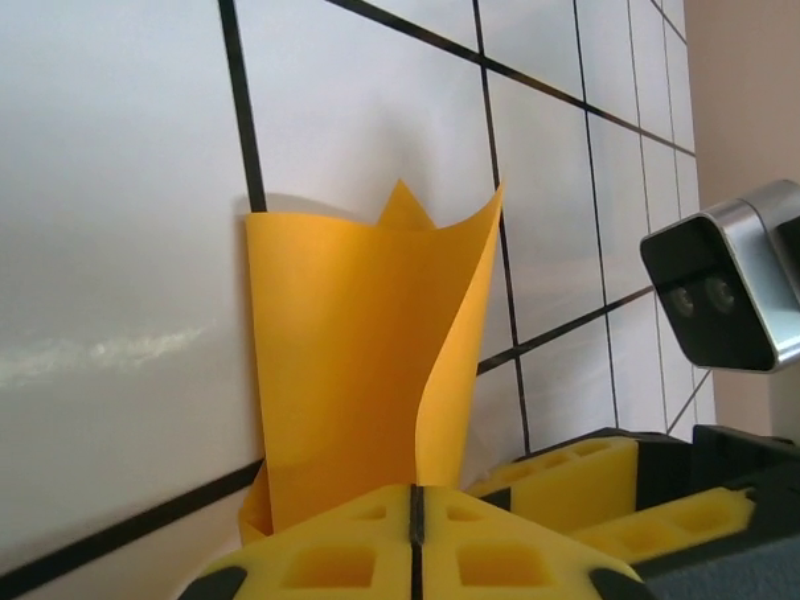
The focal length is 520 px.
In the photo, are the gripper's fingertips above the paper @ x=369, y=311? no
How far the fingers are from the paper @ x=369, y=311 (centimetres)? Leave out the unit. 4.4
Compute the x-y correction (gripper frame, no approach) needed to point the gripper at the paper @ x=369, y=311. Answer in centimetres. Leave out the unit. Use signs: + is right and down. [-1.1, -2.2]
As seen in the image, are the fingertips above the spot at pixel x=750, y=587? yes
